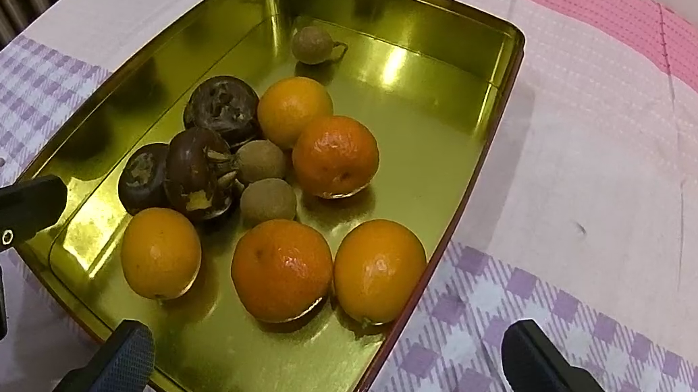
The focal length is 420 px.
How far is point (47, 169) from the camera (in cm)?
16.7
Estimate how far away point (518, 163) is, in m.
0.207
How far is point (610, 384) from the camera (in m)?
0.143
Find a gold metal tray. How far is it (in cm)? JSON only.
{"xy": [426, 73], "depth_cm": 24.1}
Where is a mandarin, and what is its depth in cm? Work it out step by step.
Position in the image: (280, 270)
Edge pixels: (266, 221), (298, 317)
Size in the image = √((298 − 266)² + (317 − 221)²) = 101 px
Real size ≈ 3.8 cm
Distance from the camera = focal length × real size / size in the image = 420 × 3.8 / 101 = 15.8 cm
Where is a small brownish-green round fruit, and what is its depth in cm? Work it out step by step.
Position in the image: (264, 200)
Edge pixels: (240, 204), (295, 196)
Size in the image = √((295 − 240)² + (204 − 196)²) = 56 px
Real size ≈ 2.4 cm
Distance from the camera = focal length × real size / size in the image = 420 × 2.4 / 56 = 18.0 cm
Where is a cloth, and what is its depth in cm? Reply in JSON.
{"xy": [655, 206], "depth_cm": 18.8}
